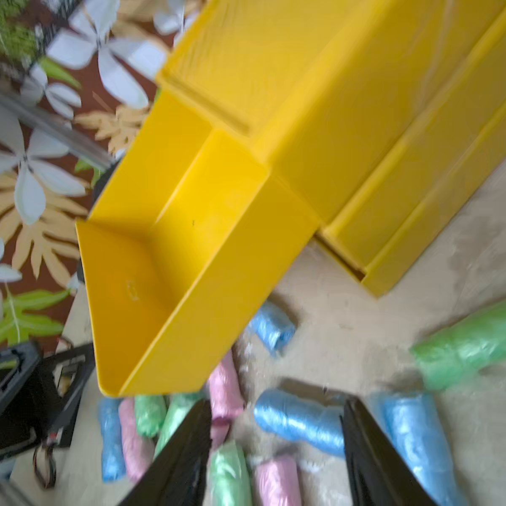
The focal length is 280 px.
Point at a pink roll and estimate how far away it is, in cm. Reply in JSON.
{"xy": [275, 473], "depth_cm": 26.2}
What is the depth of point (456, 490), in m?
0.20
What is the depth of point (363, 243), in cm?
20.7
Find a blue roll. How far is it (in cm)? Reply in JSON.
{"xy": [292, 417], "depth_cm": 26.9}
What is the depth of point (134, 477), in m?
0.36
